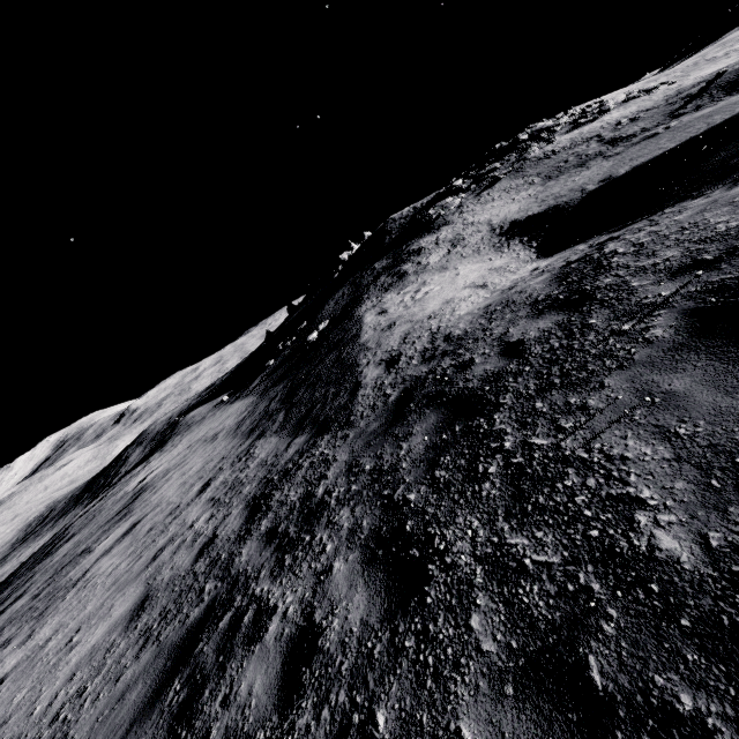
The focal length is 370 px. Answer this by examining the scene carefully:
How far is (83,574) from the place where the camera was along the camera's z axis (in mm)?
9047

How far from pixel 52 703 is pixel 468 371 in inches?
276

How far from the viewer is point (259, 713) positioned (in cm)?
263

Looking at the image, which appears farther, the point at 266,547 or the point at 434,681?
the point at 266,547

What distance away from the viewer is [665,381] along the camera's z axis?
2734mm

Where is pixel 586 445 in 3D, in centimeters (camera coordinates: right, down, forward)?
(160, 56, 273)

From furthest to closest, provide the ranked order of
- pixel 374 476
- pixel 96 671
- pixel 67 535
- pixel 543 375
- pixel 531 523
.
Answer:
pixel 67 535 → pixel 96 671 → pixel 374 476 → pixel 543 375 → pixel 531 523

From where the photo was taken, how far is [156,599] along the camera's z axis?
18.4 ft

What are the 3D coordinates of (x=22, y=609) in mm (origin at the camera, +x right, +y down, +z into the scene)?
(-8723, 6023, 9289)

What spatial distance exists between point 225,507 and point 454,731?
6.63 metres

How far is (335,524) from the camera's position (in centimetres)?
417

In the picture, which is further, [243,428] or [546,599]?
[243,428]

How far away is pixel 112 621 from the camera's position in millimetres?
5832

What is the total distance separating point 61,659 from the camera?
18.6ft

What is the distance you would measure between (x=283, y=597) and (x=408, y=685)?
1.90 meters

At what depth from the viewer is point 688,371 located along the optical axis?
2.67 m

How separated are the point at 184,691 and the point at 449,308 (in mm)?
8583

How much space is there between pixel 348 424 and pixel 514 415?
3824 millimetres

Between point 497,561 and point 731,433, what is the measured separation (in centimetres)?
154

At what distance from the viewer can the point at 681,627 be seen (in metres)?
1.55

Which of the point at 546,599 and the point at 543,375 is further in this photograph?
the point at 543,375

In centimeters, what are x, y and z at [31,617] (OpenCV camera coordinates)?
(-763, 560, 835)

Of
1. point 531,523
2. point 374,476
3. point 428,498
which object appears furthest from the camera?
point 374,476
